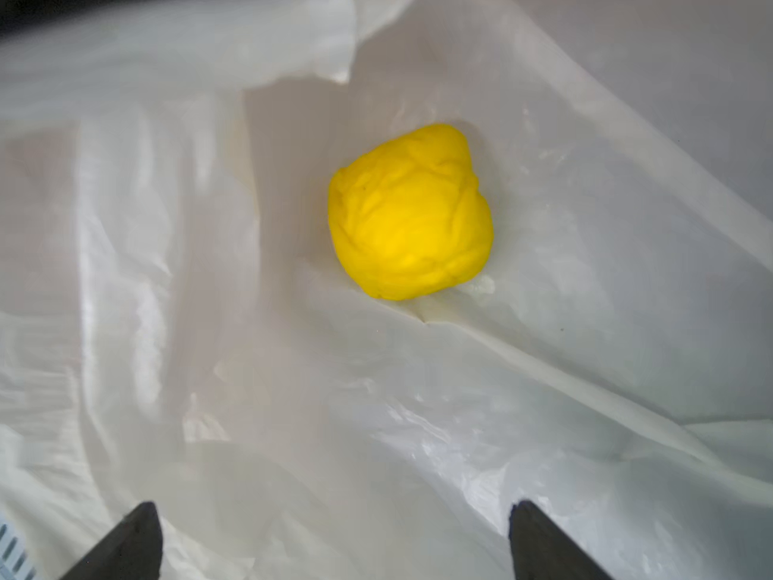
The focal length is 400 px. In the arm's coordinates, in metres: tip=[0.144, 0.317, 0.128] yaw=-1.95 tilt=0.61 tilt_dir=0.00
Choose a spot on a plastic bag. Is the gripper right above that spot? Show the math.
Plastic bag: at (433, 413)
Spot straight below the gripper: (395, 427)
Error right in the image ≈ 0.018 m
Error up in the image ≈ 0.008 m
Image right, in the arm's axes = (cos(yaw), sin(yaw)) = (cos(-1.95), sin(-1.95)) = (-0.370, -0.929)
Image up, in the arm's axes = (-sin(yaw), cos(yaw)) = (0.929, -0.370)
Move = error right · image right + error up · image up = 0.018 · (-0.370, -0.929) + 0.008 · (0.929, -0.370) = (0.001, -0.020) m
Target = tip + move = (0.144, 0.317) + (0.001, -0.020) = (0.145, 0.297) m
Distance to move = √(0.001² + (-0.020)²) = 0.02002 m
Lined up (within 0.02 m)? 0.02002 ≥ 0.02, so no
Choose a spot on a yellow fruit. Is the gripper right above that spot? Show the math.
Yellow fruit: at (409, 212)
Spot straight below the gripper: (395, 427)
Error right in the image ≈ 0.013 m
Error up in the image ≈ 0.087 m
Image right, in the arm's axes = (cos(yaw), sin(yaw)) = (cos(-1.95), sin(-1.95)) = (-0.370, -0.929)
Image up, in the arm's axes = (-sin(yaw), cos(yaw)) = (0.929, -0.370)
Move = error right · image right + error up · image up = 0.013 · (-0.370, -0.929) + 0.087 · (0.929, -0.370) = (0.076, -0.044) m
Target = tip + move = (0.144, 0.317) + (0.076, -0.044) = (0.220, 0.273) m
Distance to move = √(0.076² + (-0.044)²) = 0.088 m
Lined up (within 0.02 m)? 0.088 ≥ 0.02, so no
